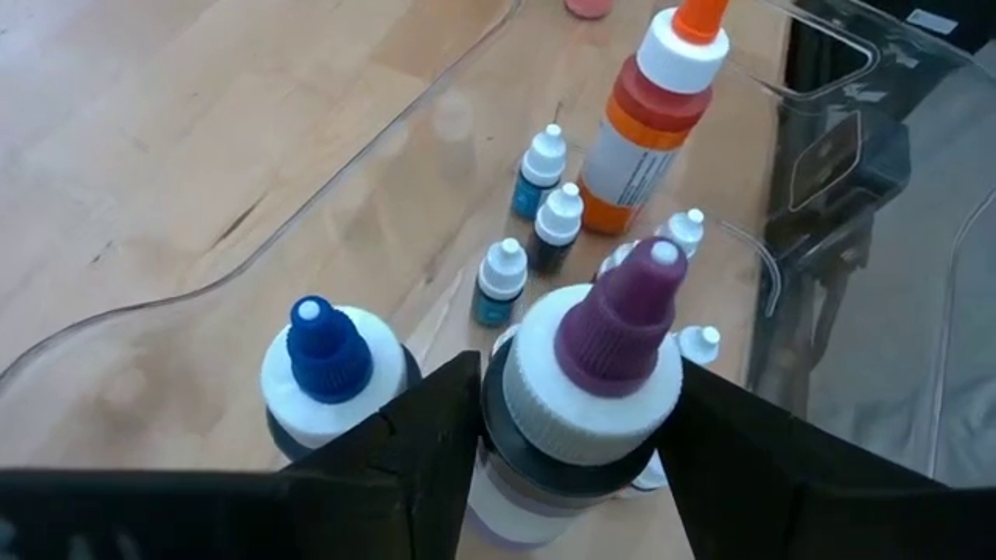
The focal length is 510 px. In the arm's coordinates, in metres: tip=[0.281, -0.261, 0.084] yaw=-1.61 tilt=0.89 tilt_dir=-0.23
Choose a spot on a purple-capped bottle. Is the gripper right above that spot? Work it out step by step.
Purple-capped bottle: at (599, 336)
Where the gripper would land: (549, 373)
Error right in the image ≈ -0.006 m (as if seen from straight overhead; perspective puts the point's pixel right of the landing spot)
Error up in the image ≈ -0.010 m (as if seen from straight overhead; perspective puts the point's pixel above the landing spot)
Image right, in the arm's axes = (cos(yaw), sin(yaw)) = (cos(-1.61), sin(-1.61)) = (-0.039, -0.999)
Image up, in the arm's axes = (-sin(yaw), cos(yaw)) = (0.999, -0.039)
Move = error right × image right + error up × image up = -0.006 × (-0.039, -0.999) + (-0.010) × (0.999, -0.039) = (-0.010, 0.006) m
New position = tip + move = (0.281, -0.261) + (-0.010, 0.006) = (0.271, -0.255) m
Length of the move = √((-0.010)² + 0.006²) = 0.012 m
Lined up (within 0.02 m)? 0.012 < 0.02, so yes
